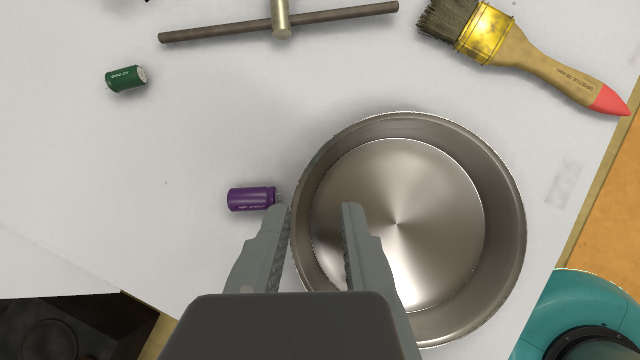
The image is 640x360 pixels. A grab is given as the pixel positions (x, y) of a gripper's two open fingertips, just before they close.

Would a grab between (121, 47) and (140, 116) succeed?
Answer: Yes

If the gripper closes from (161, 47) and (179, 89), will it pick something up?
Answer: No

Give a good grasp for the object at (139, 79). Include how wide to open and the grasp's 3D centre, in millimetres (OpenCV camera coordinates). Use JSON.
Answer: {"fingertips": [[123, 60], [136, 104]], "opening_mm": 38, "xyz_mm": [-150, -78, 246]}

